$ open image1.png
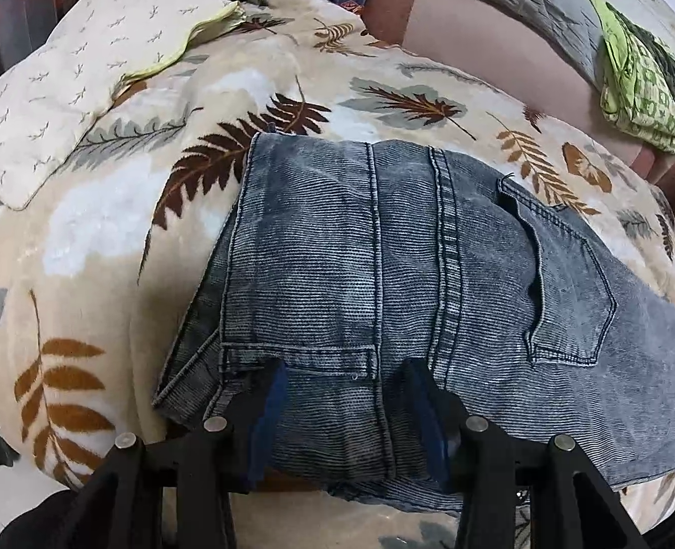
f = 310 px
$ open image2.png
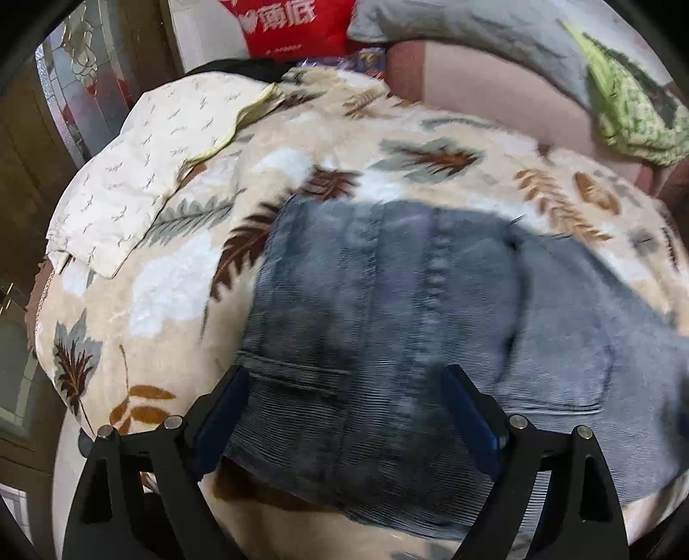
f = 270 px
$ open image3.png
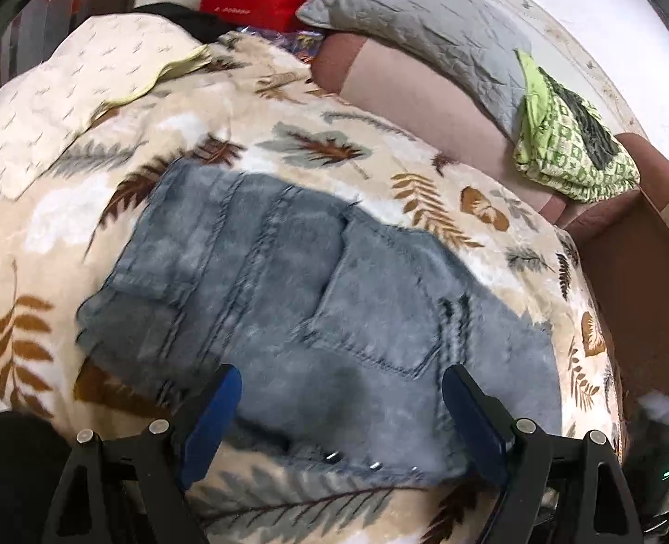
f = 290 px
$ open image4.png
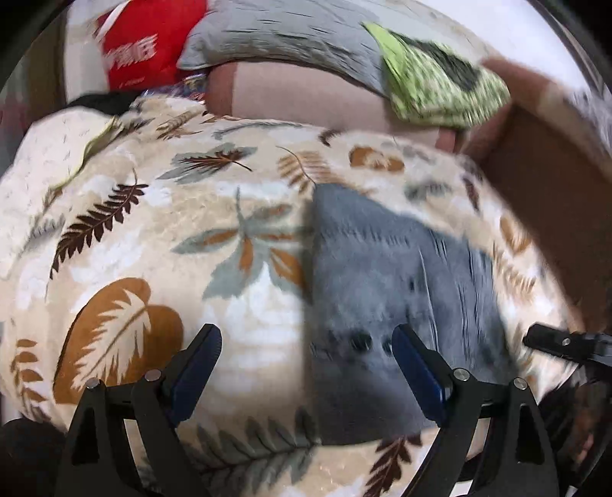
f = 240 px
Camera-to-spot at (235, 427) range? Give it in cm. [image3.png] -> 13.3 cm
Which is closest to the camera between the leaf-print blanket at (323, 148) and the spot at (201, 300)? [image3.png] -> the spot at (201, 300)
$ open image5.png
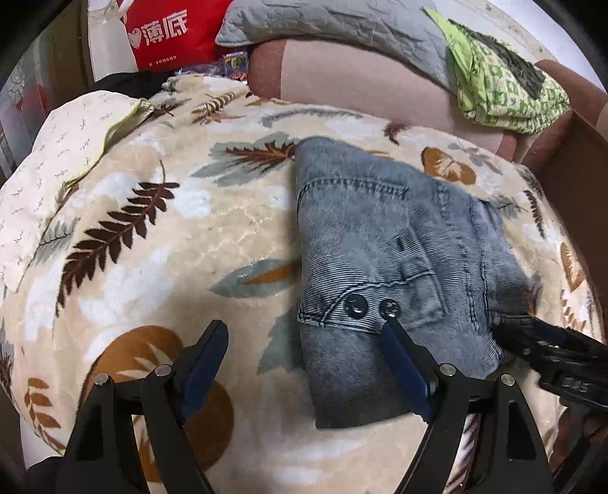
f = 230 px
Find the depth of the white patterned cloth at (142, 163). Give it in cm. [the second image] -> 24.6 cm
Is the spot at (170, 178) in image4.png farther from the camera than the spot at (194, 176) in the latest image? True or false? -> true
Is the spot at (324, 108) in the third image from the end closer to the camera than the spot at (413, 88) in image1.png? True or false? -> false
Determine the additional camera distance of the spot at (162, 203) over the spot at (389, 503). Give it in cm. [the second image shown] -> 15.2 cm
